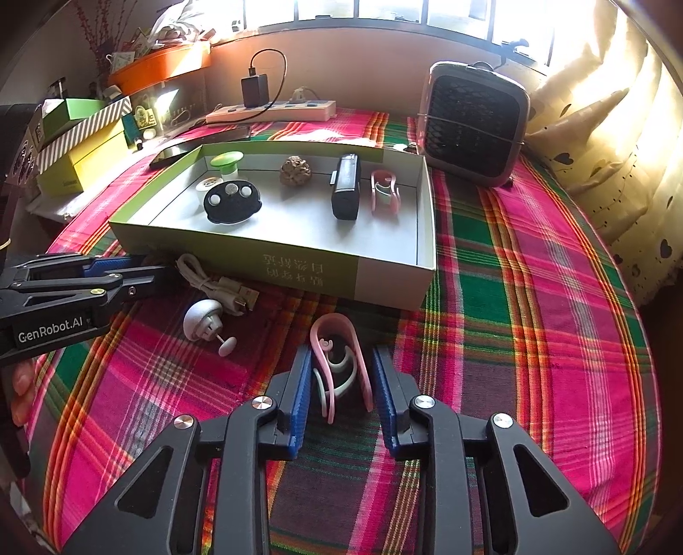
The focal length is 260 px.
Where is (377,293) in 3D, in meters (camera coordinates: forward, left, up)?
(0.137, -0.020, -0.004)

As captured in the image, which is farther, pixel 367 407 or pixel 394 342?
pixel 394 342

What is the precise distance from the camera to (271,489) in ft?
0.284

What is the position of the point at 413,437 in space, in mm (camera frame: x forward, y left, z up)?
(67, -22, -45)

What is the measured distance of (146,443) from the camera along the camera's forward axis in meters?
0.090

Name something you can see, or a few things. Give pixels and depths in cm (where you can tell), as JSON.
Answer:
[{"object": "coiled white cable", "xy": [212, 285]}, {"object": "plaid cloth", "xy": [534, 299], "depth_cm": 15.3}, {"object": "pin", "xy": [201, 318], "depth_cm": 11.5}, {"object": "curtain", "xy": [619, 150]}, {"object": "green-sided box", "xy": [384, 278], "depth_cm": 12.7}, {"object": "small heater", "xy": [474, 124], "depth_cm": 20.2}]

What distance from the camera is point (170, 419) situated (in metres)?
0.101

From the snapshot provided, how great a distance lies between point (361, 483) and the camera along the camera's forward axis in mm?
90

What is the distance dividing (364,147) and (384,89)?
36.4 centimetres

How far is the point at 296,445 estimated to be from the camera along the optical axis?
6.8cm

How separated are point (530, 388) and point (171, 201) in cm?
33.1

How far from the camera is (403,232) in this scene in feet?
0.616

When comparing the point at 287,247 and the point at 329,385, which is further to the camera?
the point at 287,247

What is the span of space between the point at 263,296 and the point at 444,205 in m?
0.174

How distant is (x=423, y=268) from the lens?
0.117m

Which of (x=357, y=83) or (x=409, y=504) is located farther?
(x=357, y=83)

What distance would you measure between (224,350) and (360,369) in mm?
68

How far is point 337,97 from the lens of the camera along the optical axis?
467mm
